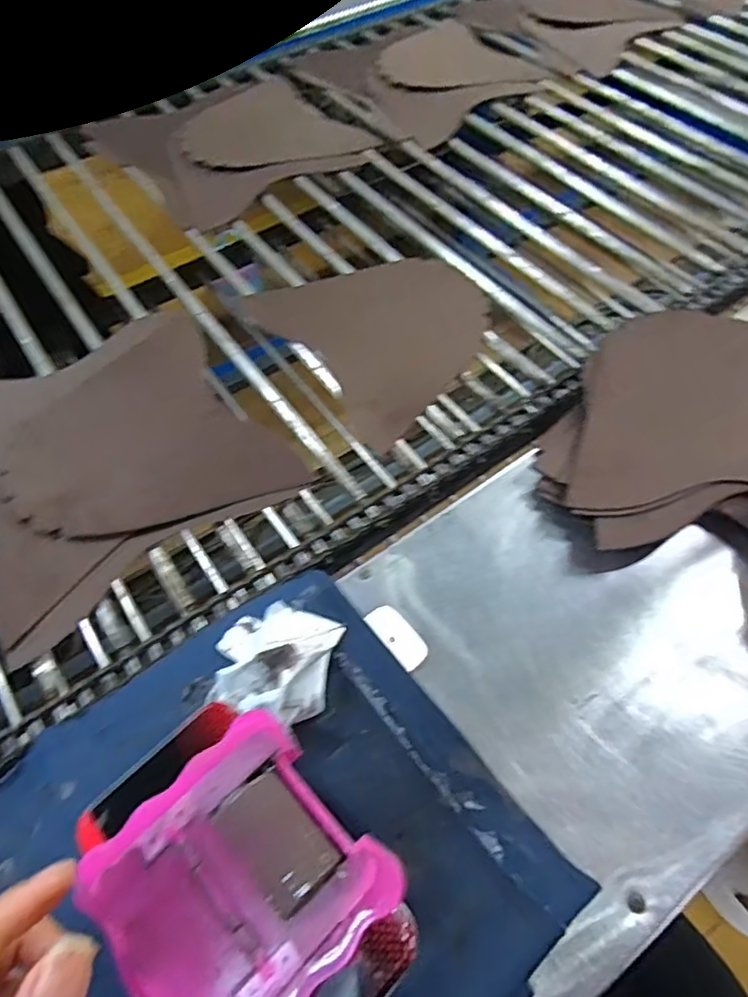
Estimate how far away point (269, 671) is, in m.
0.396
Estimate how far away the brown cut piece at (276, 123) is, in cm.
87.5
